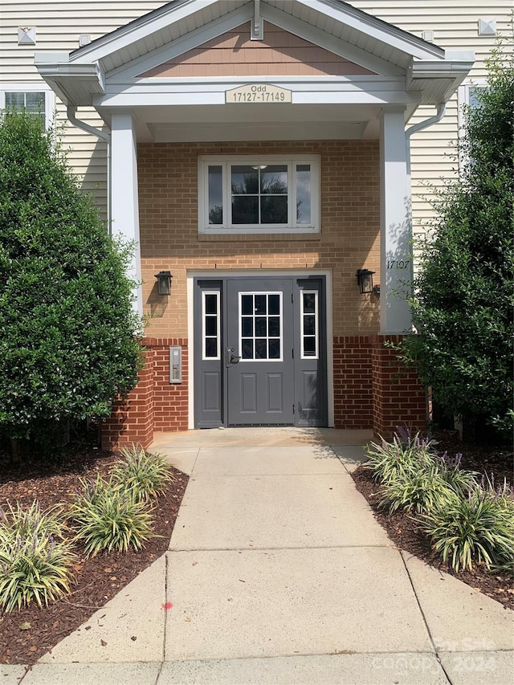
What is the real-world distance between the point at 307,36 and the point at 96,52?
8.37ft

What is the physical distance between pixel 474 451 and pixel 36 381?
462 cm

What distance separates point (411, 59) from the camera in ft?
18.9

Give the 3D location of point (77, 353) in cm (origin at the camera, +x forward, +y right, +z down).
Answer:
(460, -170, 11)

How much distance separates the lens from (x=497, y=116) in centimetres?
498

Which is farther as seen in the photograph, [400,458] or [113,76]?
[113,76]

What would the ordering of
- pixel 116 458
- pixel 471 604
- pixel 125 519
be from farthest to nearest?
1. pixel 116 458
2. pixel 125 519
3. pixel 471 604

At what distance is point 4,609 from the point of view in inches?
119

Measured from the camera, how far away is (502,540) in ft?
11.2

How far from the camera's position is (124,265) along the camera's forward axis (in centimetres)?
562

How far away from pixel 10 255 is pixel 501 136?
5.05m

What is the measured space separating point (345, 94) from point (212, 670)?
20.1 ft

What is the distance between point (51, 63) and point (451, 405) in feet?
19.6

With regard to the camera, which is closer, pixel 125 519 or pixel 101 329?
pixel 125 519

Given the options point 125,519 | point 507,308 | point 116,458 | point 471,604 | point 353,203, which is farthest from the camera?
point 353,203

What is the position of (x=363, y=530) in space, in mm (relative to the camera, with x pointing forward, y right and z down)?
(3980, 874, 1543)

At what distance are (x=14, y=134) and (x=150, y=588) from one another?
14.7 feet

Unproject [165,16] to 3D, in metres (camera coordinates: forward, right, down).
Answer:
(5.72, -1.08, -3.85)

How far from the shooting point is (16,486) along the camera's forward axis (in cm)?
481

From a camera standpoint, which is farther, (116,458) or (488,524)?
(116,458)

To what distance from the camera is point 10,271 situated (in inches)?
178

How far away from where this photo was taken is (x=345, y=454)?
5863 millimetres

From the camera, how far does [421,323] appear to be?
5.10m
